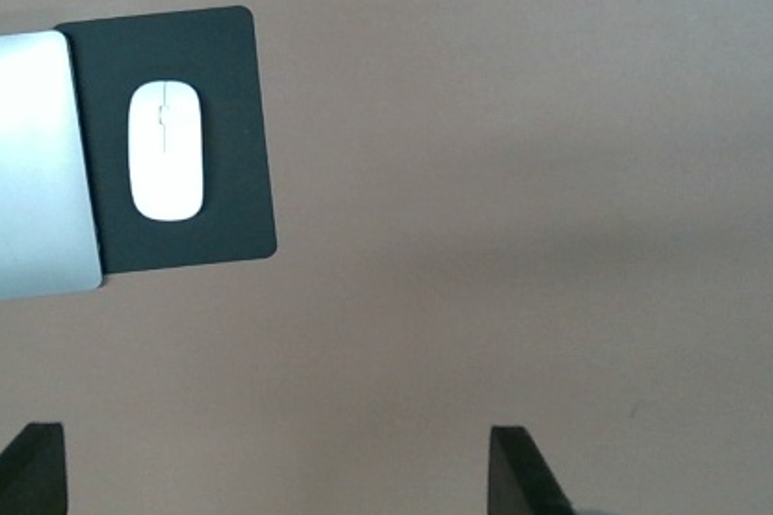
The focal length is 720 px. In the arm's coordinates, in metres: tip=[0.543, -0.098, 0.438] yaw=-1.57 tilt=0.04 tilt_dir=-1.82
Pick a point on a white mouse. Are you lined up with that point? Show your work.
White mouse: at (164, 106)
Spot straight below the gripper: (287, 213)
Error right in the image ≈ -0.095 m
Error up in the image ≈ 0.090 m
Image right, in the arm's axes = (cos(yaw), sin(yaw)) = (cos(-1.57), sin(-1.57)) = (0.001, -1.000)
Image up, in the arm's axes = (-sin(yaw), cos(yaw)) = (1.000, 0.001)
Move = error right * image right + error up * image up = -0.095 * (0.001, -1.000) + 0.090 * (1.000, 0.001) = (0.090, 0.095) m
Target = tip + move = (0.543, -0.098) + (0.090, 0.095) = (0.633, -0.003) m
Distance to move = sqrt(0.090^2 + 0.095^2) = 0.131 m
Lined up (within 0.02 m)? 0.131 >= 0.02, so no
